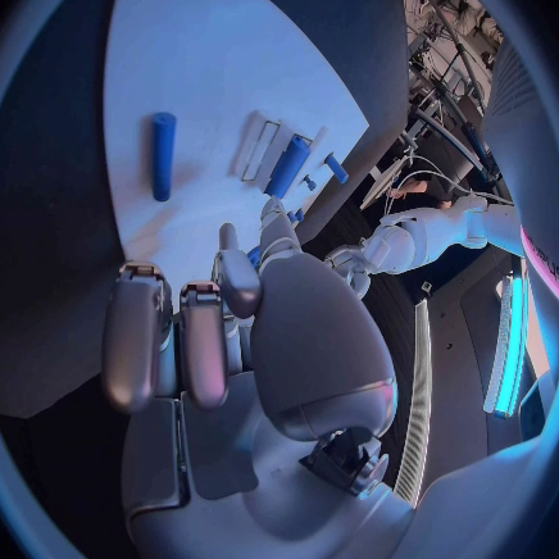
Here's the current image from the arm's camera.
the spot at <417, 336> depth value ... 2.137 m.
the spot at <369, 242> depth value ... 0.353 m.
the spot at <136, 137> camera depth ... 0.067 m.
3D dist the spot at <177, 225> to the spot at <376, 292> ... 2.018 m.
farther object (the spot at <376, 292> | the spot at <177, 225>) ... The spot at <376, 292>.
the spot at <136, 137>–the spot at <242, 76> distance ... 0.078 m.
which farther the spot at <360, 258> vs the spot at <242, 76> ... The spot at <360, 258>.
